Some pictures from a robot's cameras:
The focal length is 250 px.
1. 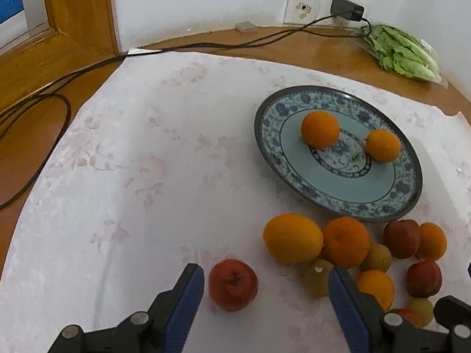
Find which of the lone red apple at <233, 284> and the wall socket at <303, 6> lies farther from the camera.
The wall socket.
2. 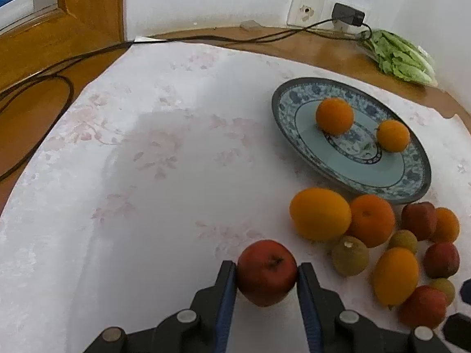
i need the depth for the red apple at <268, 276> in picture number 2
10.4 cm.
